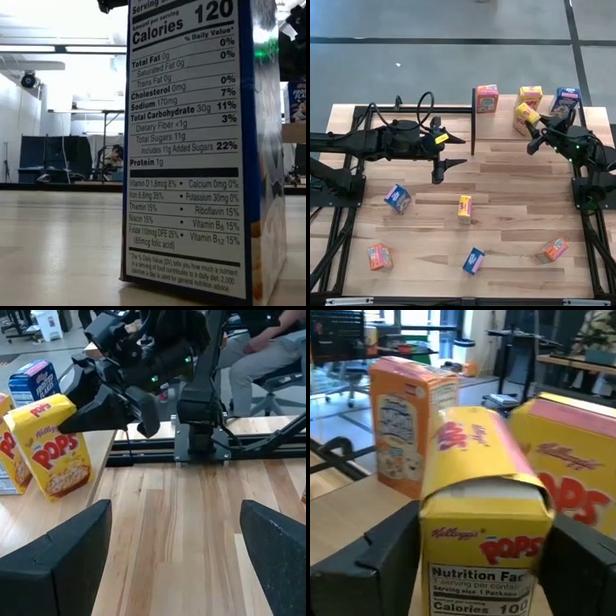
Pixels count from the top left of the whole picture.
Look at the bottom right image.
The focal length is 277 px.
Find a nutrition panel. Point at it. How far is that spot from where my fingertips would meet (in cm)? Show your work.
Where the fingertips would meet: pixel (477, 510), depth ≈ 10.9 cm
Nutrition panel: pixel (479, 590), depth ≈ 9.1 cm
Ahead = object depth - fingertip depth = 9.1 - 10.9 = -1.8 cm
Right of the fingertips ≈ -0.1 cm
Down from the fingertips ≈ 2.3 cm
Total distance = √(ahead² + right² + down²) = √((-1.8)² + (-0.1)² + 2.3²) = 2.9 cm
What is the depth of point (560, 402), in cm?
16.0
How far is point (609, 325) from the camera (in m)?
2.671
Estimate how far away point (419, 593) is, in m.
0.187
